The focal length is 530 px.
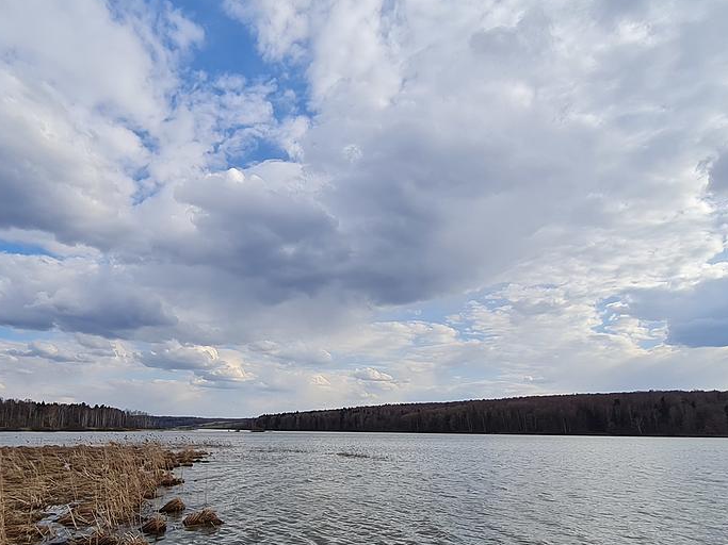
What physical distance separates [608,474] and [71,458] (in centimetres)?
4237

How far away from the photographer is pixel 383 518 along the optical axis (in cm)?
2202

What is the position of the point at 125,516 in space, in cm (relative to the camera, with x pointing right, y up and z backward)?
(-959, -998, -1893)

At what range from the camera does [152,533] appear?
17.2 m

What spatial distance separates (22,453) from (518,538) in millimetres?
40516

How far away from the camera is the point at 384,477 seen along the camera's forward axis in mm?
38181

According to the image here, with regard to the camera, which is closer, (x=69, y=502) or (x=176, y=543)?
(x=176, y=543)

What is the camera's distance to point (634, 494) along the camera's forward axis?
31350mm

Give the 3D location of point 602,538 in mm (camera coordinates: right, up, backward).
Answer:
(8511, -10002, -19363)

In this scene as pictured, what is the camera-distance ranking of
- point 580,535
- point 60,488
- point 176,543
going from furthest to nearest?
point 60,488
point 580,535
point 176,543

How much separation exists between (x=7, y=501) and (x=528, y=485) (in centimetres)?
2988

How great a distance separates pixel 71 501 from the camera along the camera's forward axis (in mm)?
21806

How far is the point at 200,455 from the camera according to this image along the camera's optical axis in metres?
55.9

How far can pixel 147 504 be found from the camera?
75.6 ft

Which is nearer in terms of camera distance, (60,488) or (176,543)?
(176,543)

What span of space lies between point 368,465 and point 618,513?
27111 millimetres

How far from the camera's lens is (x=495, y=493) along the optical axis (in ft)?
100

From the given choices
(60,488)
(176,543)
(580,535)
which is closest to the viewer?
(176,543)

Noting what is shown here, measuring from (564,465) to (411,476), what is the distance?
19.3 m

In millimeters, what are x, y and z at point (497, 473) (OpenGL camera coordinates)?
(10253, -16694, -42084)

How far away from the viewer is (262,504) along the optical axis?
24.8m

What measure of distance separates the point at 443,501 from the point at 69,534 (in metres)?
18.3
